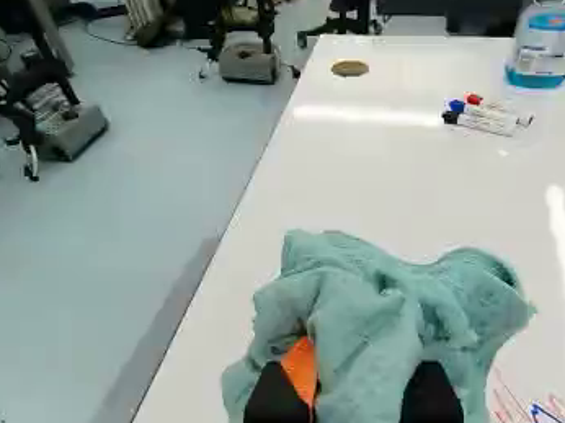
**Let me check the distance from the spray bottle at <549, 13> to the green towel at <374, 350>. In feet, please. Just the number.**
2.5

**Range to the green towel at <374, 350>, in feet? Just the number.**
0.5

**What is the distance between the camera and the spray bottle at <549, 13>, in feet? Just the number.**
2.1

**What's the camera depth reading for the point at <124, 44>, in feet? Just the number.**
11.7

**If I'm looking through this camera, how far away is the point at <106, 118>, in feet? Just the number.**
8.6

**closest to cam between the point at <417, 358> and the point at <36, 193>?**
point at <417, 358>

**What's the distance from my viewpoint to the point at <235, 288>, in feet? Just the number.**
1.4

